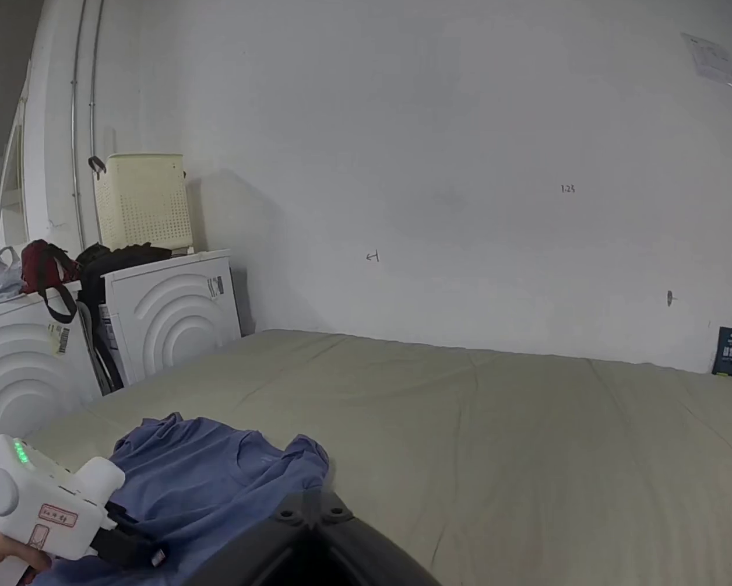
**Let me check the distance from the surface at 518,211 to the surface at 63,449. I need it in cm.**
Roughly 130.9cm.

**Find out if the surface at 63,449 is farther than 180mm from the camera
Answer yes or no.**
Yes.

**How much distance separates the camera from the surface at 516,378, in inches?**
Roughly 28.1in.

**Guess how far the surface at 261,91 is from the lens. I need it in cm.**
Roughly 124.1cm.

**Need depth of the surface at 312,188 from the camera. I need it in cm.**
Roughly 122.6cm.

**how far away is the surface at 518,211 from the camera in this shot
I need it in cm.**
Roughly 92.8cm.

